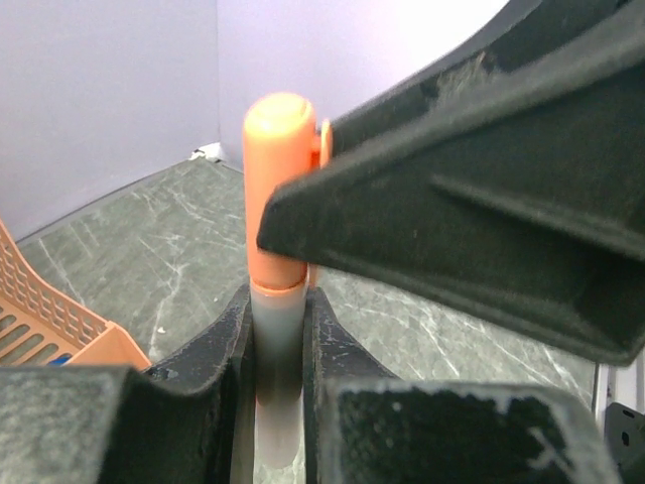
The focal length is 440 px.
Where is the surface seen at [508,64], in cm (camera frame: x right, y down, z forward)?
(4.5, -4.3, 10.8)

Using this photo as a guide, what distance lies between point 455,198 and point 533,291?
3.1 centimetres

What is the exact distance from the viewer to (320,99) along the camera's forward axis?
70.2cm

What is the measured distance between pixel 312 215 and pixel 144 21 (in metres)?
0.666

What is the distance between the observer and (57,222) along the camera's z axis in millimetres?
619

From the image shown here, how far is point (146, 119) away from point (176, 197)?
135 mm

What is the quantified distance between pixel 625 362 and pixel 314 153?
0.254ft

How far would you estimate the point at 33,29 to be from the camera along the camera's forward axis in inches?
19.50

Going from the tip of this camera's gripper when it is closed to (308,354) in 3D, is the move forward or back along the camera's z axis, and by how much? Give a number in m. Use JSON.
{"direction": "back", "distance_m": 0.061}

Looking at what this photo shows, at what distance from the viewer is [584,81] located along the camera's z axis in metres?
0.075

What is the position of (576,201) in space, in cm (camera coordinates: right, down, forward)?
(5.1, -0.8, 8.8)

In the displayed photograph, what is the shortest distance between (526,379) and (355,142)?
0.490 m

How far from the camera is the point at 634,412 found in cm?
47.3

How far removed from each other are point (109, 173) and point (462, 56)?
2.263 feet

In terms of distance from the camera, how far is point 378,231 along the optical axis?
88 millimetres

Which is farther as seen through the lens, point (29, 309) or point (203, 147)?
point (203, 147)

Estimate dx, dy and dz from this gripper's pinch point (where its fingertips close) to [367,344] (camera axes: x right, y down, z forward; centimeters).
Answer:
(6.5, 10.2, 36.7)

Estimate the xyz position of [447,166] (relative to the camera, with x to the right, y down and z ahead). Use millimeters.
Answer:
(24, -14, 84)

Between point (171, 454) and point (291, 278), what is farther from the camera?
point (291, 278)

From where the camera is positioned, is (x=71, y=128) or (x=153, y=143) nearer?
(x=71, y=128)

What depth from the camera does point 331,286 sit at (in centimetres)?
58.5

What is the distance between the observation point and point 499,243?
9.2cm

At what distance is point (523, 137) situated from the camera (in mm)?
82

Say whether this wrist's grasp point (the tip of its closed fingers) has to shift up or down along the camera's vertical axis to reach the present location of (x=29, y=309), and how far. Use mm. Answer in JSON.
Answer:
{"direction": "down", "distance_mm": 56}

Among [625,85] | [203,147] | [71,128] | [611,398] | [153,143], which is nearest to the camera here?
[625,85]

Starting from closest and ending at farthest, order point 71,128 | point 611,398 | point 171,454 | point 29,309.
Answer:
1. point 171,454
2. point 29,309
3. point 611,398
4. point 71,128

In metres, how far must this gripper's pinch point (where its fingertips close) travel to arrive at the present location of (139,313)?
0.421
